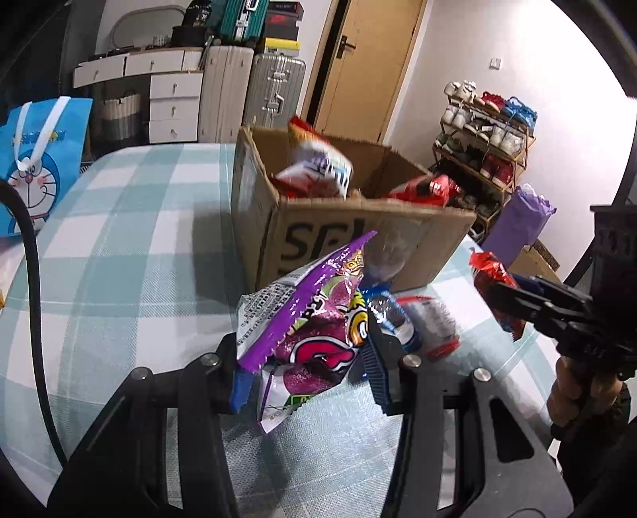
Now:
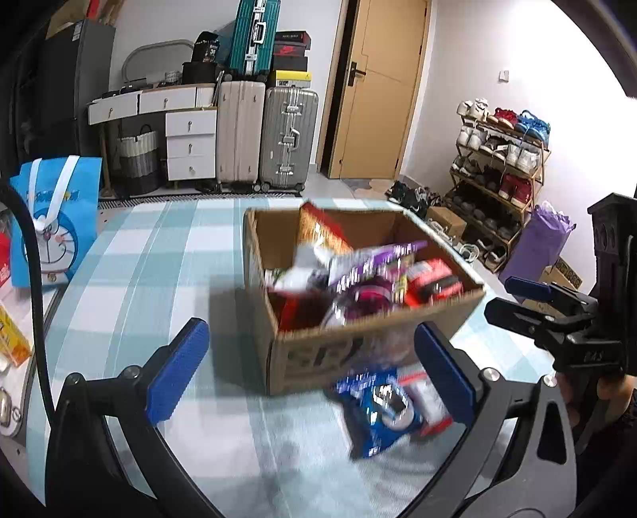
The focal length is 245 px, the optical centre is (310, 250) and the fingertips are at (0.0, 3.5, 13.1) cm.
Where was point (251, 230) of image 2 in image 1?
[247, 138]
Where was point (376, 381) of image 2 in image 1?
[371, 294]
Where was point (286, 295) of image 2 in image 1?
[285, 182]
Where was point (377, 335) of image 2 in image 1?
[377, 227]
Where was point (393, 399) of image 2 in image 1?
[390, 312]
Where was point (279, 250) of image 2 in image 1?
[273, 162]
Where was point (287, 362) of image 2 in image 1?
[285, 241]
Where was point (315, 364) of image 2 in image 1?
[312, 254]
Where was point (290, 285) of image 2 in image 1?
[287, 177]
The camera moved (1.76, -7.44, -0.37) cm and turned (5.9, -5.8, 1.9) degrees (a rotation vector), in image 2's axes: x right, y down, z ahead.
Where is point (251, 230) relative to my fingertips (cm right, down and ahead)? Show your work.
Match in image 1: (247, 138)
Lens distortion: too large to triangulate
Depth by eye ≈ 25.8 cm
Right of the camera ≈ -6.4 cm
Down from the camera ≈ -2.1 cm
From the fingertips = (right, down, depth) - fingertips = (-6.4, -2.1, 25.8) - (0.0, 3.5, 13.1) = (-6.4, -5.6, 12.7) cm
Between the fingers? no
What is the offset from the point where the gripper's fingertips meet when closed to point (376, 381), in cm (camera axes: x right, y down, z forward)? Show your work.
Match in image 1: (371, 294)
Lens distortion: too large to triangulate
Depth by eye ≈ 23.8 cm
Right of the camera ≈ 7.4 cm
Down from the camera ≈ 14.7 cm
From the fingertips = (right, down, depth) - fingertips = (7.4, 14.7, 23.8) - (0.0, 3.5, 13.1) = (7.4, 11.2, 10.7) cm
Between the fingers? no
